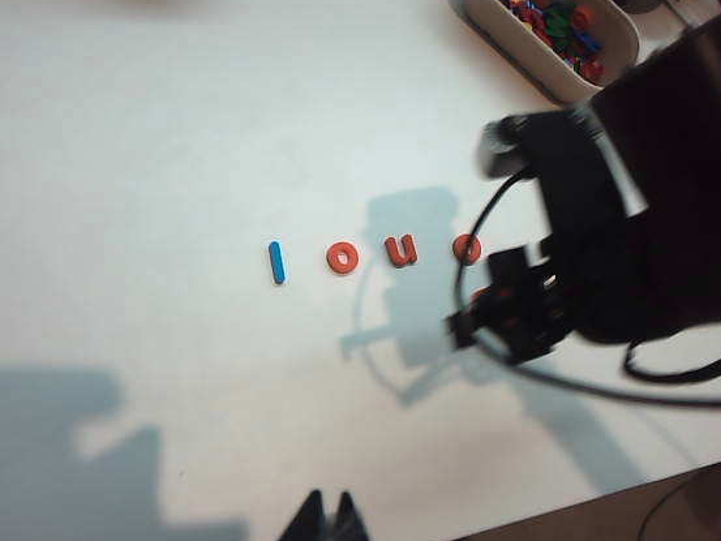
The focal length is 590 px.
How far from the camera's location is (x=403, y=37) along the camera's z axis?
549 mm

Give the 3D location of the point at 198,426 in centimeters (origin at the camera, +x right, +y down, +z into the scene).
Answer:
(-10.6, 10.3, 39.6)

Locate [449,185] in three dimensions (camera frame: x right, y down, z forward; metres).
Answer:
(0.077, -0.074, 0.514)

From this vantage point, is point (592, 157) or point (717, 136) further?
point (592, 157)

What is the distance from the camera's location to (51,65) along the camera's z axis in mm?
441

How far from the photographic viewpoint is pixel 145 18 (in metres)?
0.475

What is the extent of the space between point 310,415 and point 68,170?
0.786ft

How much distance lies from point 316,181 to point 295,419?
18.6cm

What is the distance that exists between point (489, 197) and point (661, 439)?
257 millimetres

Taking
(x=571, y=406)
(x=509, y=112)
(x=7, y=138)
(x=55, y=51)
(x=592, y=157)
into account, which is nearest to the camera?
(x=592, y=157)

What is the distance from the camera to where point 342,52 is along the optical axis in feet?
1.713

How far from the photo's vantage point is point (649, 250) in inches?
9.73

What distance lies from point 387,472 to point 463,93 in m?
0.344

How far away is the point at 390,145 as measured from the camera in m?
0.508

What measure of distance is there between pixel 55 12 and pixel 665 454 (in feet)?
1.974

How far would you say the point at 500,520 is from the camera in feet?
1.432

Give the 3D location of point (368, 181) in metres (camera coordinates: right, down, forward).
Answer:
(0.007, -0.074, 0.491)

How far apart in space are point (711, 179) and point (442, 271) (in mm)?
291

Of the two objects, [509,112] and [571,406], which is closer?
[571,406]

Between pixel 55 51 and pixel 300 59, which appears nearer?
pixel 55 51

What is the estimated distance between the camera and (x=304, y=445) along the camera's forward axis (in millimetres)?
412

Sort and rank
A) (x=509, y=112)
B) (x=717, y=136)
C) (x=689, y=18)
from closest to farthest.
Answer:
1. (x=717, y=136)
2. (x=509, y=112)
3. (x=689, y=18)

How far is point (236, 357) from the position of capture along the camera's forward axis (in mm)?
416
